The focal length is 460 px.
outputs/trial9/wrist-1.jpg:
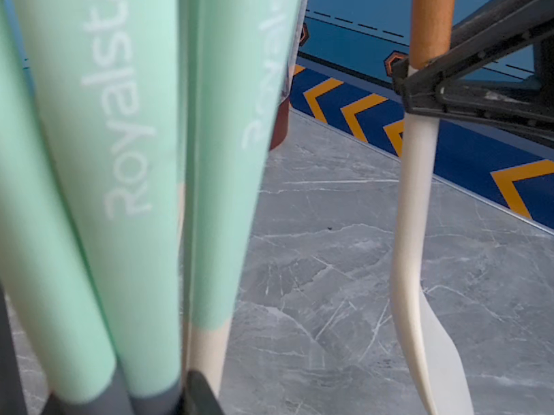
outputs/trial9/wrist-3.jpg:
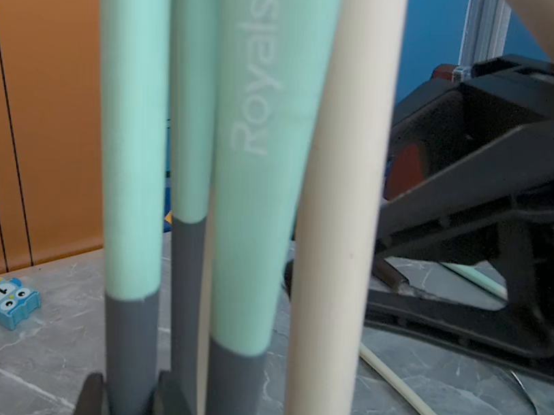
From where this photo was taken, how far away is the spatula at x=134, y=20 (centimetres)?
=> 5.8 centimetres
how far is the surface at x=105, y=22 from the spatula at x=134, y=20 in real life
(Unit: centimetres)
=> 0.5 centimetres
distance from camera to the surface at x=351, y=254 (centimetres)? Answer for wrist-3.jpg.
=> 8.5 centimetres
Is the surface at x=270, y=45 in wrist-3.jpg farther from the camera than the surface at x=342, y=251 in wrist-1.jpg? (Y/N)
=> N
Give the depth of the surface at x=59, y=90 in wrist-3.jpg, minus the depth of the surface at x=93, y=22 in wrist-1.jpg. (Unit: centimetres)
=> 48.0 centimetres
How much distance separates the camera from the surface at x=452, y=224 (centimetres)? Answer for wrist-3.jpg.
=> 15.1 centimetres
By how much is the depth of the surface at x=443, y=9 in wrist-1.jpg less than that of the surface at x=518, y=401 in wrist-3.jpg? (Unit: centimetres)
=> 29.4 centimetres
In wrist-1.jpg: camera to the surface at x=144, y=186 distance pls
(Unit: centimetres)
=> 5.9 centimetres
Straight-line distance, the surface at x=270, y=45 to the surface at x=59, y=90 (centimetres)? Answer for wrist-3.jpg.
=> 55.5 centimetres
